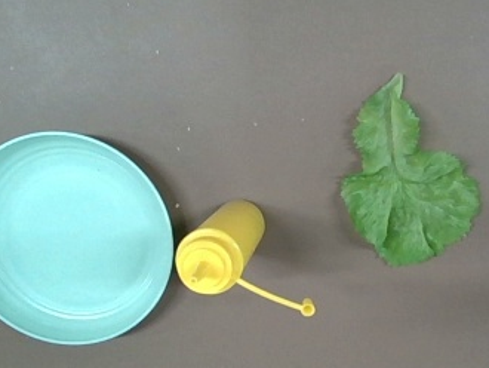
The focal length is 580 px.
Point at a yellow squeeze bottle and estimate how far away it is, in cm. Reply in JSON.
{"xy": [212, 257], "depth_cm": 38.8}
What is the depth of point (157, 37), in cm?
50.5
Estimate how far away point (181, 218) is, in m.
0.538
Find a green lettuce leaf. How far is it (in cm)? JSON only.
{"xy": [412, 202], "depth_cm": 52.5}
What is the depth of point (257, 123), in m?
0.521
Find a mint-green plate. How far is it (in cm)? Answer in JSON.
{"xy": [64, 242], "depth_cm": 53.7}
